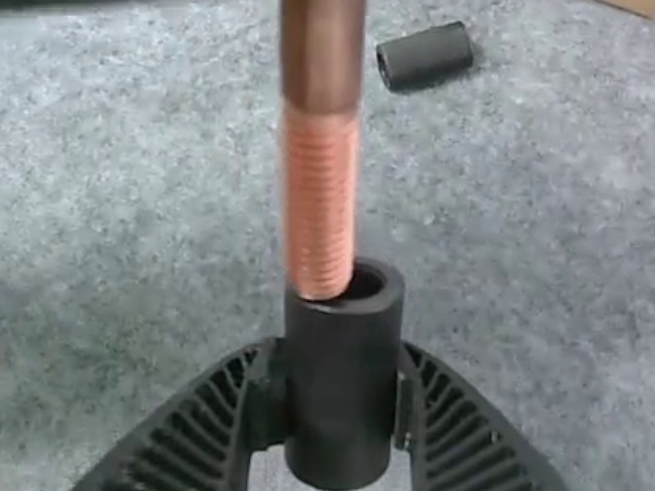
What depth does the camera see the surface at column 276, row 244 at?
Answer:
Approximately 252 mm.
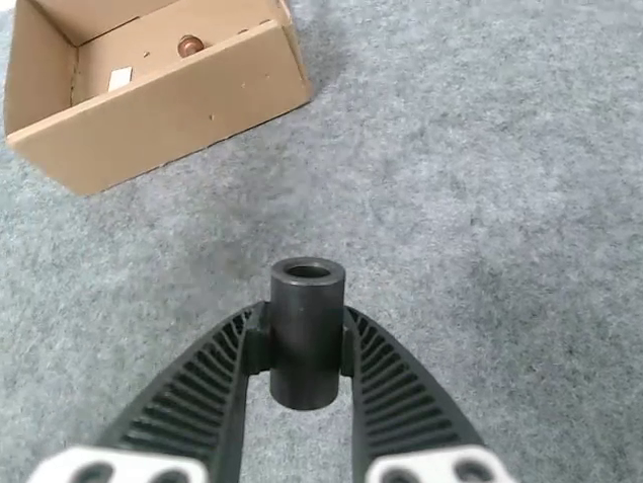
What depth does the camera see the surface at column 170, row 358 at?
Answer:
Approximately 266 mm.
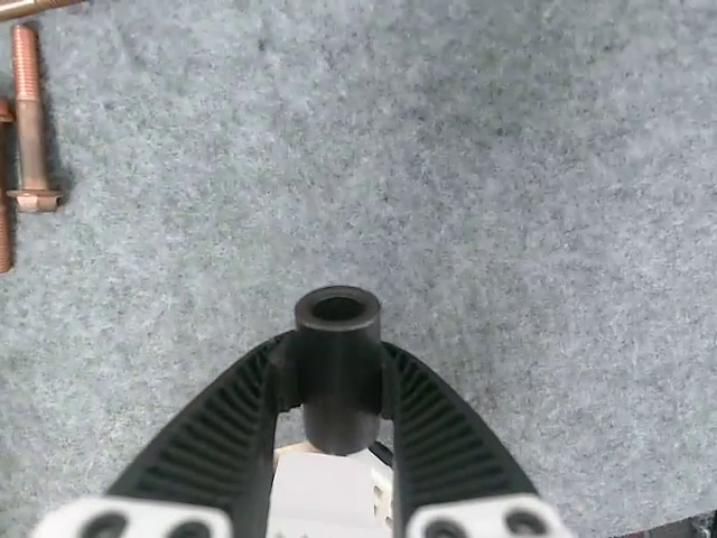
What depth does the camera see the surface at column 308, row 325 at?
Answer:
Approximately 117 mm.
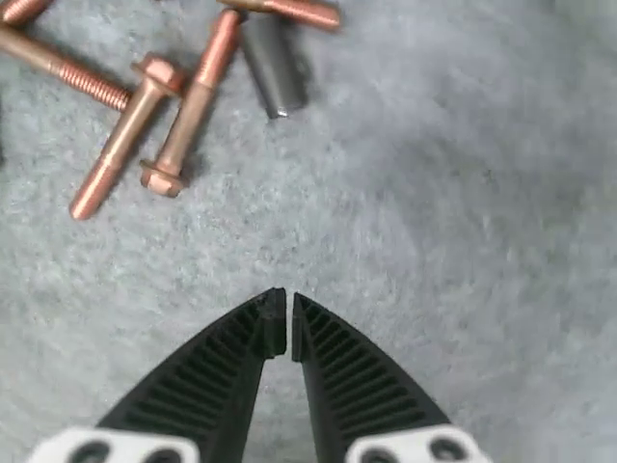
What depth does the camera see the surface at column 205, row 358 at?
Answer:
Approximately 100 mm.
